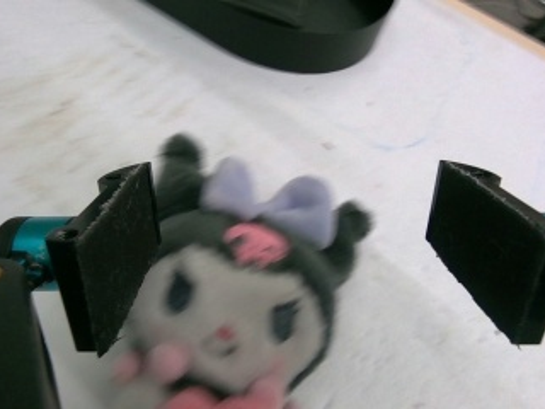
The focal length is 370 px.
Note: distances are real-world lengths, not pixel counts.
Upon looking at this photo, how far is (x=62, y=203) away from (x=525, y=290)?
16.2 cm

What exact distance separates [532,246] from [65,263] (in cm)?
9.0

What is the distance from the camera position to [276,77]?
22.7cm

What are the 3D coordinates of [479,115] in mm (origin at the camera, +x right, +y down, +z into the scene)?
(139, -60, 252)

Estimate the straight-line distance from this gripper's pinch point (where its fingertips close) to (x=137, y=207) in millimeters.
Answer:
45

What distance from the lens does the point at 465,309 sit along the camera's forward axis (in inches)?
6.70

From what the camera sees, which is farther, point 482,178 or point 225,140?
point 225,140

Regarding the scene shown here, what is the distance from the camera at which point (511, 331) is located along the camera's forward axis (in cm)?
8.2

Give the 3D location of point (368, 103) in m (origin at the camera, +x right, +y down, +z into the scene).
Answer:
(0.060, -0.064, 0.233)

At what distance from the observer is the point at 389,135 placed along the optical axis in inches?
8.68

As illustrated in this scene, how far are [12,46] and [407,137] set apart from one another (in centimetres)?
22.7

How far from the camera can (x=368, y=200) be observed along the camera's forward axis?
0.627 ft

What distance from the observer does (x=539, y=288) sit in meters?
0.075

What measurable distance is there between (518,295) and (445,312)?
0.096 metres

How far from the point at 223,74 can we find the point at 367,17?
13.1 cm

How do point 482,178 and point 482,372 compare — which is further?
point 482,372

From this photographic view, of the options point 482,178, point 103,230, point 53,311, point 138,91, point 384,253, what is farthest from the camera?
point 138,91

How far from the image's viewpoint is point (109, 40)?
21.3cm

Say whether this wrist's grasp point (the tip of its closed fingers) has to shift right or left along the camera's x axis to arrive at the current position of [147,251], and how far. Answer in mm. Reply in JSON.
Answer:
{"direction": "left", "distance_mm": 39}

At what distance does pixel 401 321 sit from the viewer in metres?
0.160

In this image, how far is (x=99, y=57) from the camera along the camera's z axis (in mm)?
204

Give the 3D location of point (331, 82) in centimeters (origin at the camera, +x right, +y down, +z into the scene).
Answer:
(3.7, -7.7, 23.5)

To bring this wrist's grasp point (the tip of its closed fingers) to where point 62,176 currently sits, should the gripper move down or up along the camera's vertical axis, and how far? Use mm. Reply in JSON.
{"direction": "up", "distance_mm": 19}

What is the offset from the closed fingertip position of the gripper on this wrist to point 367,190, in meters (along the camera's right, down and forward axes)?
(0.043, -0.014, 0.082)

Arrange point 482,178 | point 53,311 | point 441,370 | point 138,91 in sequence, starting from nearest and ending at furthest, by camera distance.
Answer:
point 482,178, point 53,311, point 441,370, point 138,91

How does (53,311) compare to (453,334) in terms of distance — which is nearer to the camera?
(53,311)
